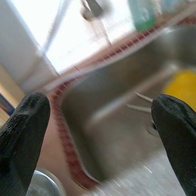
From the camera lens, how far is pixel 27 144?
6.8 centimetres

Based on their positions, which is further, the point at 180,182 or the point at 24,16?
the point at 24,16

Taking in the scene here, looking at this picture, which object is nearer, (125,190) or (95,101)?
(125,190)

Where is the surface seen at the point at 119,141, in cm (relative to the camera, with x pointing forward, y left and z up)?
(42.9, -5.4, -11.3)

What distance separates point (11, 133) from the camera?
62mm

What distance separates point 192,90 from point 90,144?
0.285 m

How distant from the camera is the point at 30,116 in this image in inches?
2.78

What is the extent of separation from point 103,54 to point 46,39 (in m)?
0.167

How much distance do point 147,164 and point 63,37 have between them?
1.387 ft

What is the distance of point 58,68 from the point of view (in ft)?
1.635

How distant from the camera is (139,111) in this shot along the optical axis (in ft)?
1.557

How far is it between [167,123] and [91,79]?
377 mm

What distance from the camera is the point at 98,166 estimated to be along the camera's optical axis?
0.358 metres

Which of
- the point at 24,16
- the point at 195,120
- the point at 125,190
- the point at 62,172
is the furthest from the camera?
the point at 24,16

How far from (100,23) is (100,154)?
1.242 ft

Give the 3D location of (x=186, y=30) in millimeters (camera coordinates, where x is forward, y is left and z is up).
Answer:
(453, -241, 186)

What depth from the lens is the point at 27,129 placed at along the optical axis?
67 millimetres

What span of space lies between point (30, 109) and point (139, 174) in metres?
0.120

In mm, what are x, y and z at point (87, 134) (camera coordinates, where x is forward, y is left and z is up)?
(445, 30, -100)

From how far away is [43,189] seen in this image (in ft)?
0.631

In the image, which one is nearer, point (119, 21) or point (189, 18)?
point (189, 18)

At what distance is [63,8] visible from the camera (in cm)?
44.1

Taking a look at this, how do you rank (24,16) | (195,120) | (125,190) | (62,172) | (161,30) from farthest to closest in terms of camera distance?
1. (161,30)
2. (24,16)
3. (62,172)
4. (125,190)
5. (195,120)
